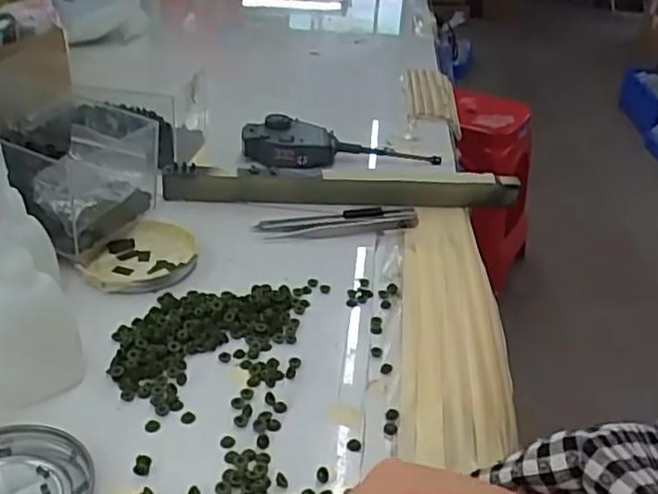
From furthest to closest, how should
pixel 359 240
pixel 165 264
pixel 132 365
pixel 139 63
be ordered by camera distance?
pixel 139 63
pixel 359 240
pixel 165 264
pixel 132 365

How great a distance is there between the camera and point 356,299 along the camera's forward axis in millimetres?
443

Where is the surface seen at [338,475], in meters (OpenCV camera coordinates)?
(0.005, 0.110, 0.317)

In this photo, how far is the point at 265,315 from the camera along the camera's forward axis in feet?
1.353

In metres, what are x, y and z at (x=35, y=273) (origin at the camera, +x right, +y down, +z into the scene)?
(-0.145, 0.013, 0.330)

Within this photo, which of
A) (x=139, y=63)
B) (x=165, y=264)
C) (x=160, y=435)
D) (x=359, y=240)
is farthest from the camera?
(x=139, y=63)

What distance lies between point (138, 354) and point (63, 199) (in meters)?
0.133

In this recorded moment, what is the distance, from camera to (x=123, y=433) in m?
0.331

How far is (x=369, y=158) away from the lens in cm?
63.7

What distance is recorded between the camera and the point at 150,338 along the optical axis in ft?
1.265

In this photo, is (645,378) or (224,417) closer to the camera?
(224,417)

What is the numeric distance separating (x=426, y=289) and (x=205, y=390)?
164 millimetres

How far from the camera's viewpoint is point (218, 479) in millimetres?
311

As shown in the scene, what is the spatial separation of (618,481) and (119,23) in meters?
0.935

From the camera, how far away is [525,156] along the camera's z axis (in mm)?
1733

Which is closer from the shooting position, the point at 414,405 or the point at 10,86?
the point at 414,405

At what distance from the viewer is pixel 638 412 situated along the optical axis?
1835 millimetres

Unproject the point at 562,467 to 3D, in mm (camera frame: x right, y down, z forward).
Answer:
(74, 70, 205)

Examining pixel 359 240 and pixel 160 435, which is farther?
pixel 359 240

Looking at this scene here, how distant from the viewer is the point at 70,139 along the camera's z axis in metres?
0.503

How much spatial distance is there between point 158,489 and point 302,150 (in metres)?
0.360

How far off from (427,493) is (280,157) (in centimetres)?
45.2

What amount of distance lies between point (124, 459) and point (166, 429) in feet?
0.083
